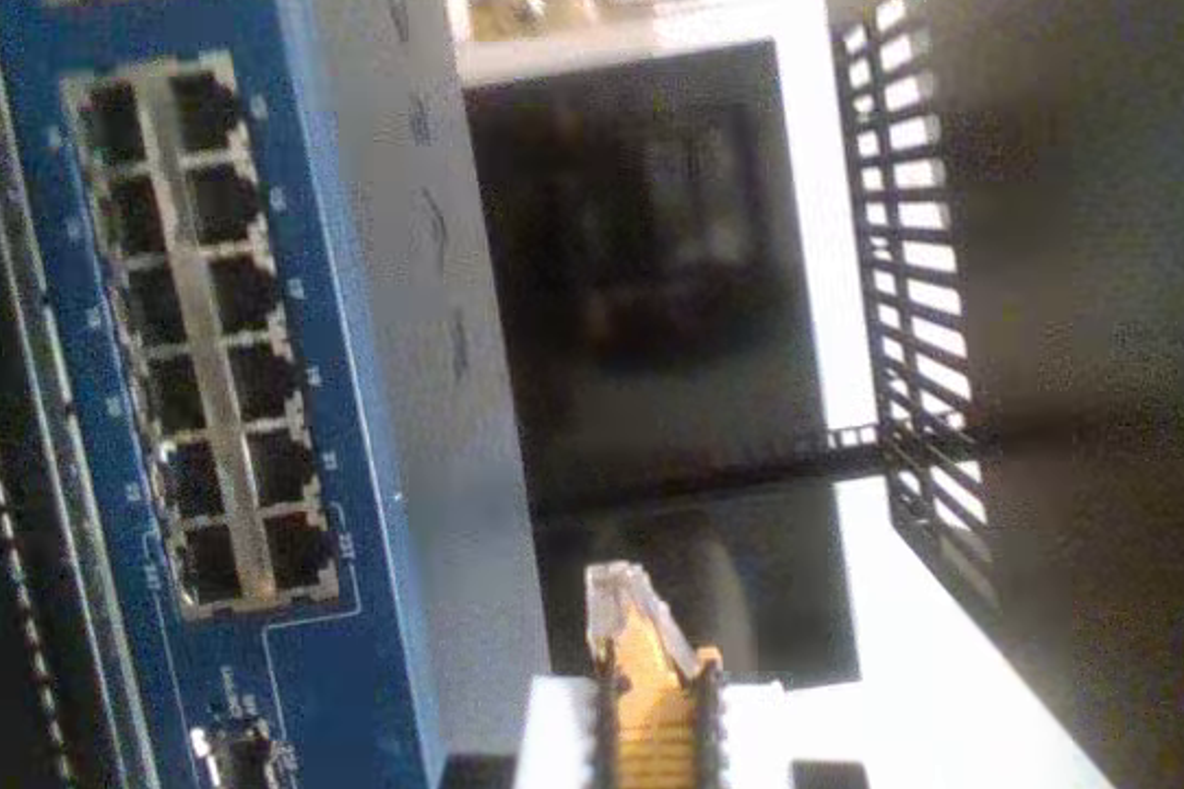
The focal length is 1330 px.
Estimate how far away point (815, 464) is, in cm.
95.1
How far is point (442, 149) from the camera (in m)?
0.355
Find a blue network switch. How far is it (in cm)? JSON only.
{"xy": [212, 86], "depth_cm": 20.2}
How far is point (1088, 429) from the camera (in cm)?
33.2
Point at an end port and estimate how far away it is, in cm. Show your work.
Location: (239, 748)
Opposite edges: (208, 775), (274, 760)
Size in pixels = √((274 − 208)² + (775 − 760)²) = 68 px
Actual size ≈ 1.1 cm
Distance from the camera = focal length × actual size ÷ size in pixels = 1330 × 1.1 ÷ 68 = 21.5 cm
